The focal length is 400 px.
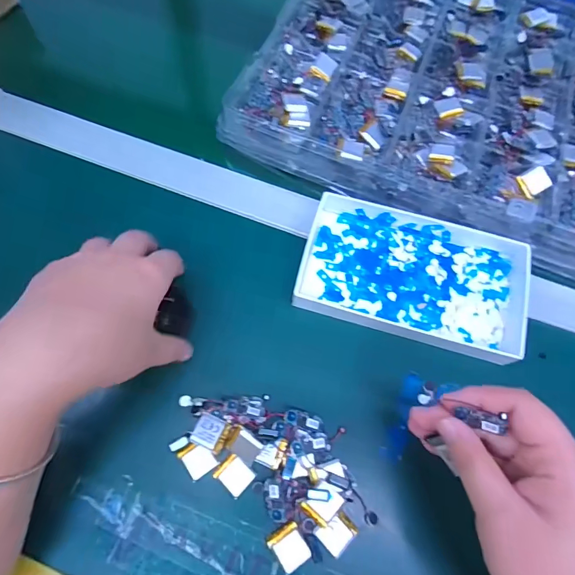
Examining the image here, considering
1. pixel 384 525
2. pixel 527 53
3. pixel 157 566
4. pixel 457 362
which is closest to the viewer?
pixel 157 566

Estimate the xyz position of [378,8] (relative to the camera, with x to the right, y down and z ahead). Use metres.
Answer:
(0.095, -0.291, 0.419)

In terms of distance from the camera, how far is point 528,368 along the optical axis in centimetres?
41.2

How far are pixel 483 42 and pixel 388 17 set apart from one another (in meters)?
0.103

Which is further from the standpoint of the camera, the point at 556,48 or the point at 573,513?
the point at 556,48

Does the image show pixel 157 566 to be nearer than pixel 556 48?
Yes

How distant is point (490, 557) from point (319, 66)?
1.286 feet

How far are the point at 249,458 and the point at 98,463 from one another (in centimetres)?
10.5

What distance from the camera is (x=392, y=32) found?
40.8 cm

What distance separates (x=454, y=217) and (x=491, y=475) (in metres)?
0.224

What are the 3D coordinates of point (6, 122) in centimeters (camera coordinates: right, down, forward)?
(-27.3, -16.0, 38.9)

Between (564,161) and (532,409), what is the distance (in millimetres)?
258

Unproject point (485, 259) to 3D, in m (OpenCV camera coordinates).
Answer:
(0.170, -0.024, 0.343)

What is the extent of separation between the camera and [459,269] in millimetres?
338

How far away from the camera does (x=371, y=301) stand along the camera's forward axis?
0.329 m

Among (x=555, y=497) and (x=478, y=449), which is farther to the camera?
(x=478, y=449)

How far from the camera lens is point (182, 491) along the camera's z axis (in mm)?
269

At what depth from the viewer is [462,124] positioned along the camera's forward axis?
362 millimetres

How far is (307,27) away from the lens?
40.0 centimetres

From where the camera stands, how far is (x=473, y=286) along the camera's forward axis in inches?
13.16

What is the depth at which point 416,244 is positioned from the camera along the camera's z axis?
0.346 meters

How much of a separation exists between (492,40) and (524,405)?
0.392m

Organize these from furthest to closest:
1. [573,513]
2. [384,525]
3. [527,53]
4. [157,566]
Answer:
1. [527,53]
2. [384,525]
3. [157,566]
4. [573,513]
